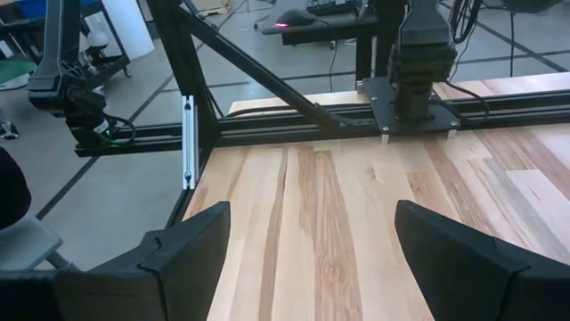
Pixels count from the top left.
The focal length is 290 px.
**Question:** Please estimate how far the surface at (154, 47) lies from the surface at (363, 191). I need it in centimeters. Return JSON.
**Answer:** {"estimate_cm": 432.8}

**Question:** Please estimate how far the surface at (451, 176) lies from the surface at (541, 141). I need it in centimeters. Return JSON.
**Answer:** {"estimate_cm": 16.7}

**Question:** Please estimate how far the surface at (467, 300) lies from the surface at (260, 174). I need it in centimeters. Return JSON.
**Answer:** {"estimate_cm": 39.9}

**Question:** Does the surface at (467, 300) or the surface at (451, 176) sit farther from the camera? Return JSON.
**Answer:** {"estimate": "surface at (451, 176)"}

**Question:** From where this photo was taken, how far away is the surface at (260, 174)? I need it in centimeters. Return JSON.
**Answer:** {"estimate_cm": 46.0}

